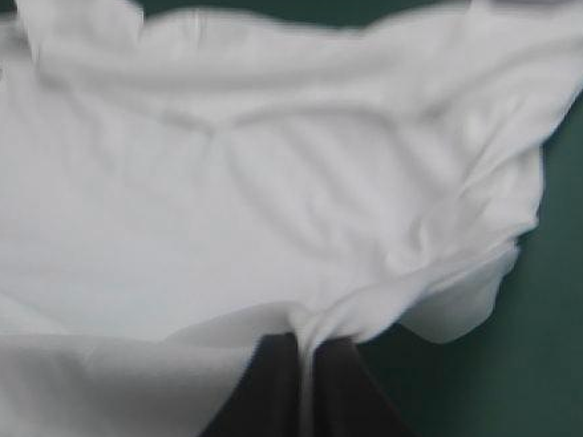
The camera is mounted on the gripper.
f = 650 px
> Which is more close to camera, the point at (368, 79) or the point at (573, 279)? Answer in a sentence.
The closer one is the point at (573, 279).
> Camera distance of the point at (566, 69)? Answer in a sentence.
It's 508 millimeters away.
> Of the point at (221, 64) and the point at (327, 376), which is a longer way from the camera? Answer in a sentence.
I think the point at (221, 64).
> Range to the point at (389, 60)? Tell me briefly.
Roughly 537 millimeters from the viewpoint.
> Tell me the distance from the viewpoint to the point at (110, 242). Tell me briefly.
486 millimeters from the camera.
> Can you measure the point at (221, 64) to the point at (327, 376)? Answer in a sentence.
It comes to 489 millimeters.
> Tell me how far it is between the point at (566, 69) and the point at (389, 60). Tell me briefly.
Around 136 millimeters.
